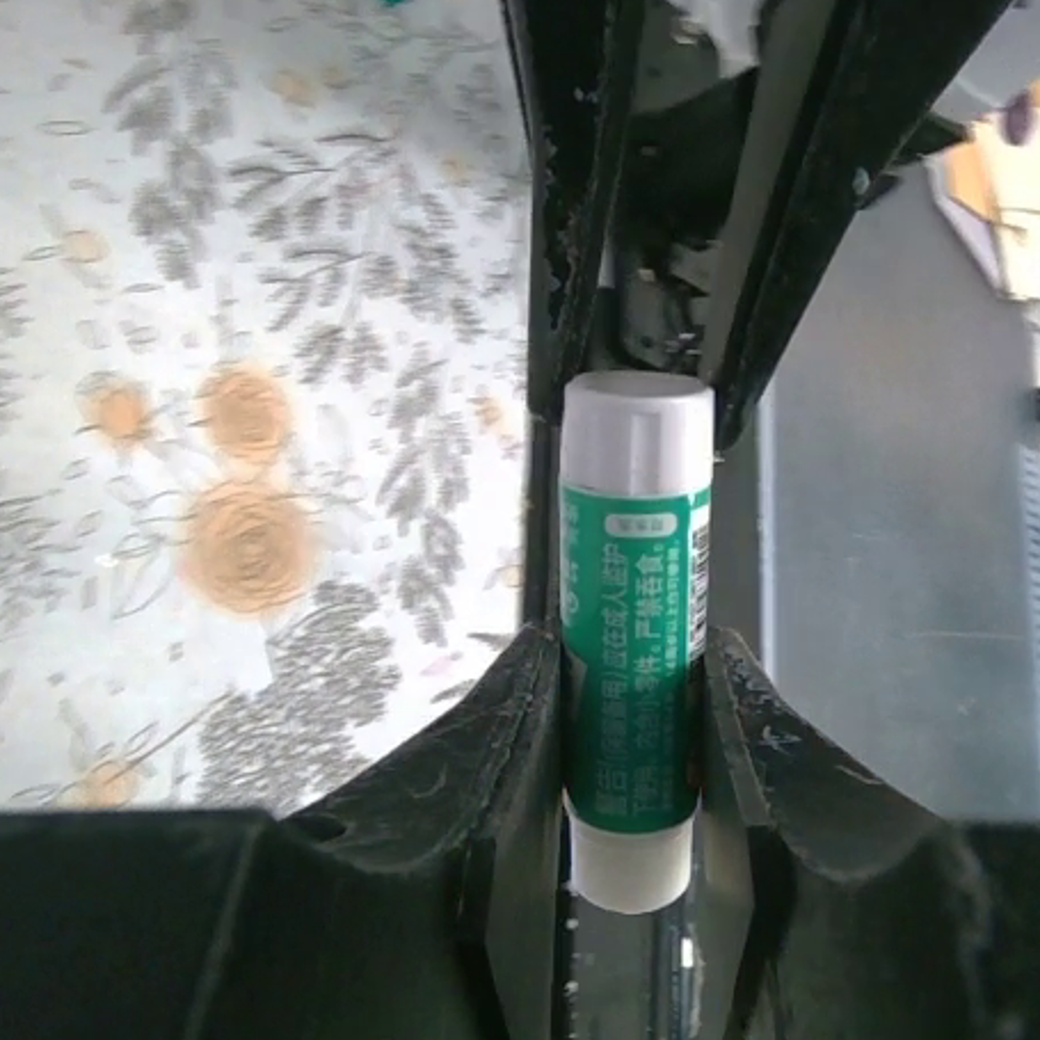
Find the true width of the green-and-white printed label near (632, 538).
15 mm
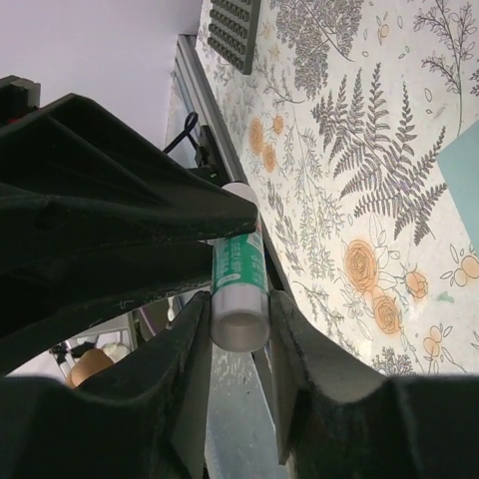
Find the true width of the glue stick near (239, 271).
18 mm
